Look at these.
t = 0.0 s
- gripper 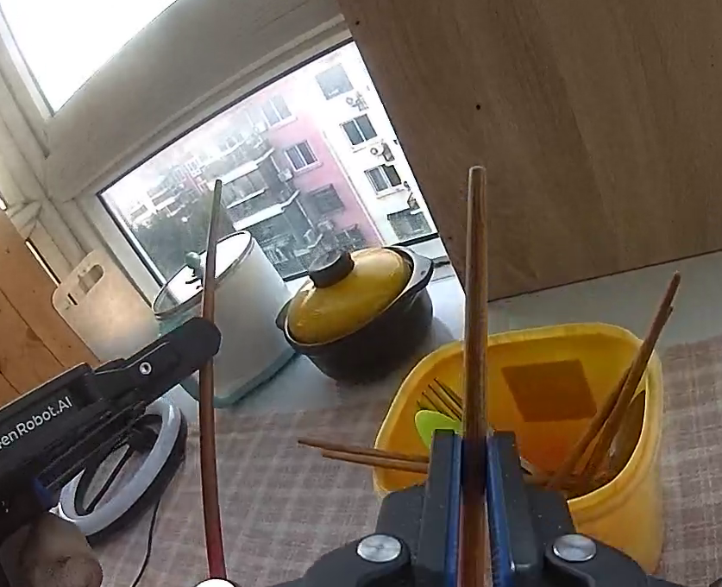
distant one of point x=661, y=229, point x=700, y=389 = point x=661, y=229
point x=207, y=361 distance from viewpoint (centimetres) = 22
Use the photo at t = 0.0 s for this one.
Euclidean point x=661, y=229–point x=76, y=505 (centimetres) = 83
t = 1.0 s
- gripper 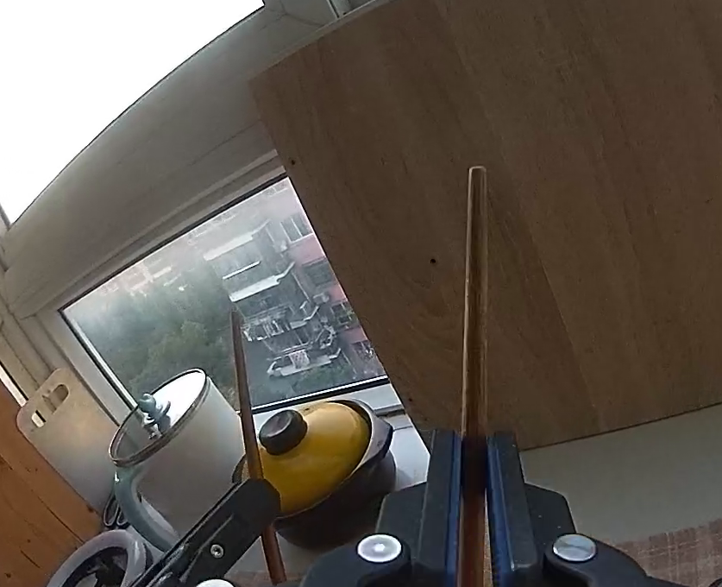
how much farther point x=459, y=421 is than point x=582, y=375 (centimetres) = 7
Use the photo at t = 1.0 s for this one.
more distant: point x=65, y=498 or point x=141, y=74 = point x=65, y=498
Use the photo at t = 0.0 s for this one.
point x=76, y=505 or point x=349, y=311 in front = point x=349, y=311
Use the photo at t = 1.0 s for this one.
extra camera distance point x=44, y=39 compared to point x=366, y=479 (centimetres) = 8
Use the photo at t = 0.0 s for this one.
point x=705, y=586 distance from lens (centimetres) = 23
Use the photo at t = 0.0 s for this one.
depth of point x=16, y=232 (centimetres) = 74
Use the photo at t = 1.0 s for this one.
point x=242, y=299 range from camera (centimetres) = 70
